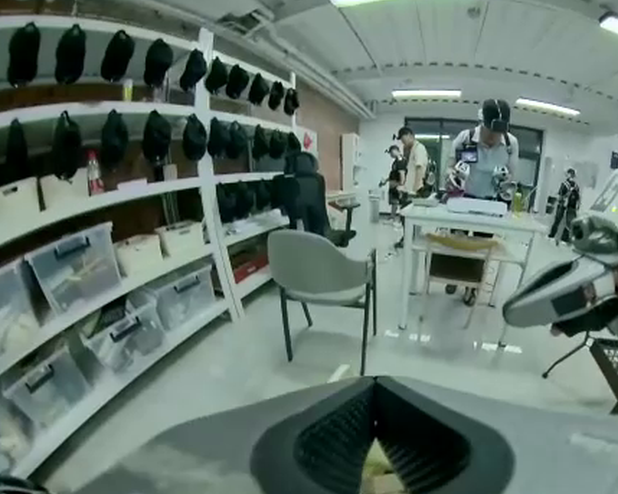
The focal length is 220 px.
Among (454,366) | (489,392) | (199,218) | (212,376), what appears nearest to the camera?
(489,392)

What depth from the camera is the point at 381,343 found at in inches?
47.45

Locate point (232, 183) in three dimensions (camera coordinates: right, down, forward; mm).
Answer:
(-555, -452, 1569)

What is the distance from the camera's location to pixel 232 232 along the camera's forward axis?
1631mm

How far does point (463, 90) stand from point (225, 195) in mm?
4194

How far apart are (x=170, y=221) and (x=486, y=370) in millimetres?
2419

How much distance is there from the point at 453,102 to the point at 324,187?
13.624ft

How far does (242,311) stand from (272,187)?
3.413 feet

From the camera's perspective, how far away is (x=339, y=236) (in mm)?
1844

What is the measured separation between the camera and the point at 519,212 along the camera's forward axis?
35.25 inches

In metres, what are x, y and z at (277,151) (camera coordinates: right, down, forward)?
(-0.290, -0.807, 1.834)

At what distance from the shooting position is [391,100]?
12.981 ft

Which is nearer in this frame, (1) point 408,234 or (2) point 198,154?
(1) point 408,234

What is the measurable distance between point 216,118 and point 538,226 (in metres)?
1.958

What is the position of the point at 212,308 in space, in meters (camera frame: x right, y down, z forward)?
(-0.692, 0.421, 1.504)

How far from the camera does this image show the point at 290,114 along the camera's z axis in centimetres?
188.0

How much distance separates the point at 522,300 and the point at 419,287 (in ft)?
5.872

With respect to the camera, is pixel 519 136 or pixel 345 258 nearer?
pixel 345 258

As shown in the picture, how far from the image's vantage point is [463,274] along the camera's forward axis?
1.062m

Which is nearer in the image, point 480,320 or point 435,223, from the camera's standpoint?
point 435,223

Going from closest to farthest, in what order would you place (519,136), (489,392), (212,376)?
(489,392)
(212,376)
(519,136)

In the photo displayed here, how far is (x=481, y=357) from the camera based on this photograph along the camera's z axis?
88.6cm

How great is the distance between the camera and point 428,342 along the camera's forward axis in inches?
44.21
